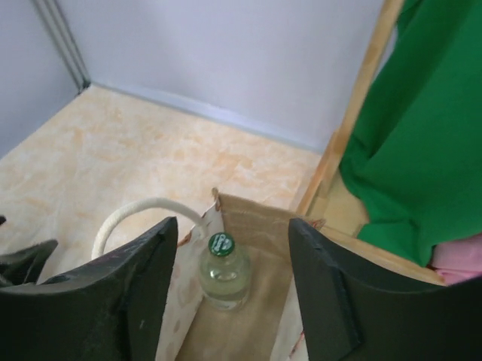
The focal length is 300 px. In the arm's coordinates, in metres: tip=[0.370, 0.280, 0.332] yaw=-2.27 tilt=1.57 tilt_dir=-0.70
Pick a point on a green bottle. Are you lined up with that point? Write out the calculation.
Green bottle: pixel (224, 263)
Spot straight below the gripper: (235, 348)
Error right in the picture ≈ -0.011 m
Error up in the picture ≈ 0.057 m
Picture right, in the arm's axes = (cos(yaw), sin(yaw)) = (cos(-2.27), sin(-2.27)) = (-0.644, -0.765)
Picture up, in the arm's axes = (-sin(yaw), cos(yaw)) = (0.765, -0.644)
Move = error right × picture right + error up × picture up = -0.011 × (-0.644, -0.765) + 0.057 × (0.765, -0.644) = (0.051, -0.028) m
Target = tip + move = (0.370, 0.280) + (0.051, -0.028) = (0.421, 0.252) m
Length of the move = √(0.051² + (-0.028)²) = 0.058 m
Lined up (within 0.02 m)? 0.058 ≥ 0.02, so no
